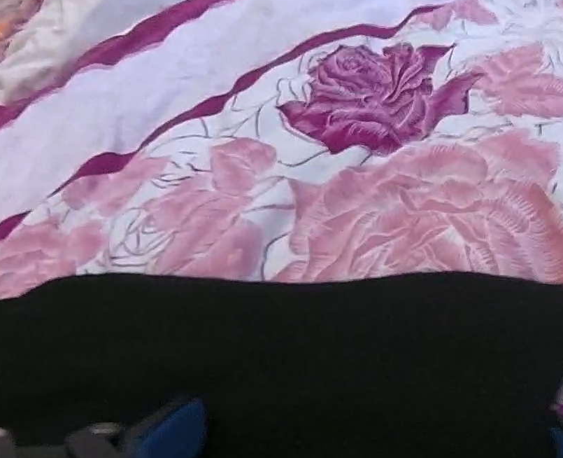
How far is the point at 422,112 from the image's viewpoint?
249 mm

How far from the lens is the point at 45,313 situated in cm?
19.7

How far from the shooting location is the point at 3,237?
295 millimetres

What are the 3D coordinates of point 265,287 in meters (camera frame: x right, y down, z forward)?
(-0.005, 0.019, 0.168)

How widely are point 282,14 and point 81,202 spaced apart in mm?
207

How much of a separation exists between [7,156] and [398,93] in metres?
0.31

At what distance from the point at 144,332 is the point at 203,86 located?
0.22m

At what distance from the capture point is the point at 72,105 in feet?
1.35

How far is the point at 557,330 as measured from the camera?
130mm

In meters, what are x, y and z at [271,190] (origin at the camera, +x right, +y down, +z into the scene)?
(-0.004, -0.017, 0.232)

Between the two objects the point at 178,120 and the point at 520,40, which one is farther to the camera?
the point at 178,120

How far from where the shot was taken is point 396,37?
12.71 inches

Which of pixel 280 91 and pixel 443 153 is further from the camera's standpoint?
pixel 280 91

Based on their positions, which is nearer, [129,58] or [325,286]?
[325,286]

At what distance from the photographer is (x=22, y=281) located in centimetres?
25.1

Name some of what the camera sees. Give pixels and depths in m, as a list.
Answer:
- bed (414, 75): 0.281 m
- sleeve (274, 349): 0.153 m

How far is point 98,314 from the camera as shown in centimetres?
18.6

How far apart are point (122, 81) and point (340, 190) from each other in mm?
275
